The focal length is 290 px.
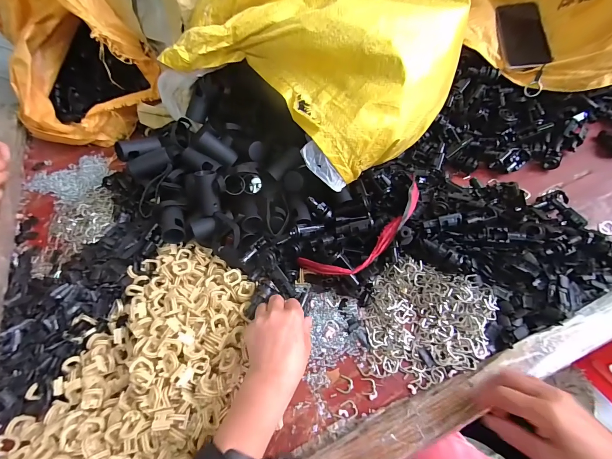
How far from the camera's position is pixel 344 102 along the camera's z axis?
0.38 metres

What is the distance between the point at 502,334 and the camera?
37.4cm

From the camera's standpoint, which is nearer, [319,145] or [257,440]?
[257,440]

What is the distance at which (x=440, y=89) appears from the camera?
1.335ft

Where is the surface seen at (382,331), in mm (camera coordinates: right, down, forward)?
(102, 136, 387)

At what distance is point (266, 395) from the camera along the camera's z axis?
284mm

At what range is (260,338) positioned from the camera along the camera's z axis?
12.54 inches

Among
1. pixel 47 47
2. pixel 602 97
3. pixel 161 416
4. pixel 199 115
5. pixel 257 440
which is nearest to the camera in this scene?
pixel 257 440

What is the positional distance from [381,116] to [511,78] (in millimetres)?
333

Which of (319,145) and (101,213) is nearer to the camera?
(319,145)

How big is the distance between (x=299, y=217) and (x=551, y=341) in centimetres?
35.8

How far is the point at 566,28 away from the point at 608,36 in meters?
0.07

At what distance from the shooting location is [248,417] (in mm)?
271

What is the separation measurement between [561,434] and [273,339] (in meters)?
0.27

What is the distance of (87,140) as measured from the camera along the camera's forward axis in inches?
22.26

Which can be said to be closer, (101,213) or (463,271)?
(463,271)

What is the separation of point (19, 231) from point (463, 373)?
0.74 metres

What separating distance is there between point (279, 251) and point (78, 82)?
0.64 meters

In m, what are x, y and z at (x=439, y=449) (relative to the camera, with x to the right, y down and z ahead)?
(0.176, 0.290, 0.384)

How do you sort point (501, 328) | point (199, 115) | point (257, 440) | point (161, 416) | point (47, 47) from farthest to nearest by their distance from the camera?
point (47, 47) > point (199, 115) > point (501, 328) > point (161, 416) > point (257, 440)

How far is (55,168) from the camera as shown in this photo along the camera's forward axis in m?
0.60

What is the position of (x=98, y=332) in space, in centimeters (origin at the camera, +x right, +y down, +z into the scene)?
(-28.8, 14.4, 40.5)

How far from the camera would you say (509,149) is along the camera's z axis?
0.52 metres
